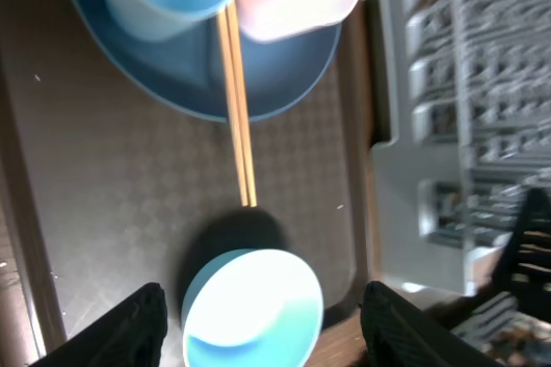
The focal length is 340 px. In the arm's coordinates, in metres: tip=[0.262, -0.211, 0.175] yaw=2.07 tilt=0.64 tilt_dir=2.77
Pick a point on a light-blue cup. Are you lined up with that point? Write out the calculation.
Light-blue cup: pixel (155, 15)
Where the gripper would land, going straight down: (139, 210)
Offset right in the image ~ -0.003 m
Offset up in the image ~ 0.118 m
Image right, in the arm's axes = (cos(yaw), sin(yaw)) = (cos(2.07), sin(2.07)) = (-0.479, 0.878)
Image up, in the arm's axes = (-sin(yaw), cos(yaw)) = (-0.878, -0.479)
Move = offset right * image right + offset up * image up = -0.003 * (-0.479, 0.878) + 0.118 * (-0.878, -0.479) = (-0.102, -0.059) m
Target = tip + move = (0.262, -0.211) + (-0.102, -0.059) = (0.160, -0.270) m
Length of the move = sqrt((-0.102)**2 + (-0.059)**2) = 0.118 m
Lined up (within 0.02 m)? 0.118 >= 0.02, so no
